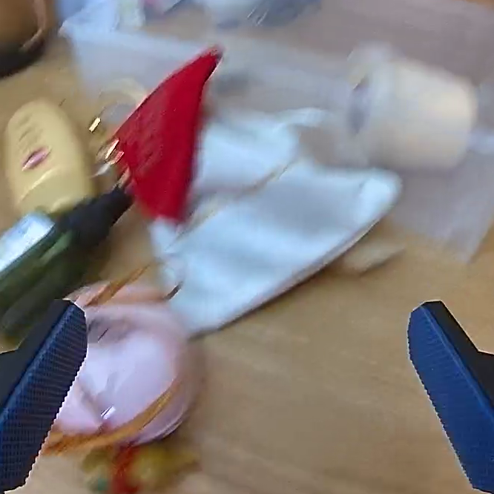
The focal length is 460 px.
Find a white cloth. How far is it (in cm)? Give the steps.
Location: (274, 215)
Edge pixels: (201, 138), (311, 275)
Size in pixels = sqrt((311 - 201)^2 + (275 - 138)^2) = 176 px
Physical size ≈ 7.5 cm
Distance from the camera = focal length * physical size / size in pixels = 460 * 7.5 / 176 = 19.6 cm
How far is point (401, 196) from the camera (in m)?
0.217
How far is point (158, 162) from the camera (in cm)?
19.8
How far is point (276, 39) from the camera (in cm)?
37.2
